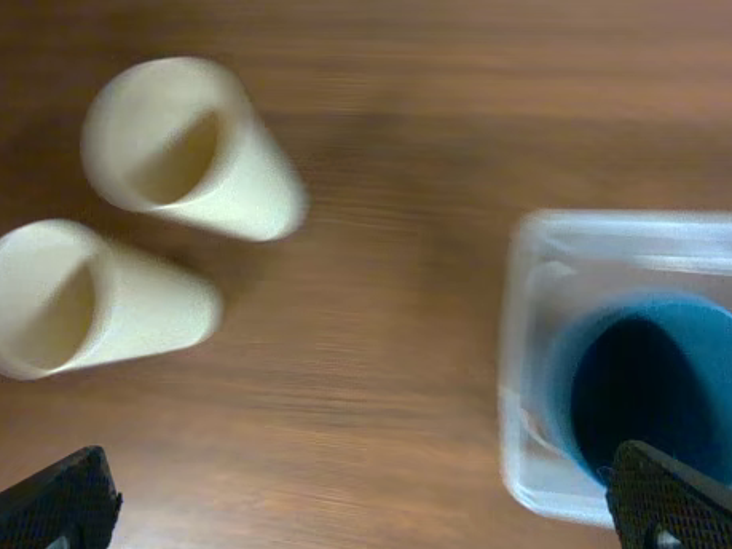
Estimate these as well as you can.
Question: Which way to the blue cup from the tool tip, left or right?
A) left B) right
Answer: B

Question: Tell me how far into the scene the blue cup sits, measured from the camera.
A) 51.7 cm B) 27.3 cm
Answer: B

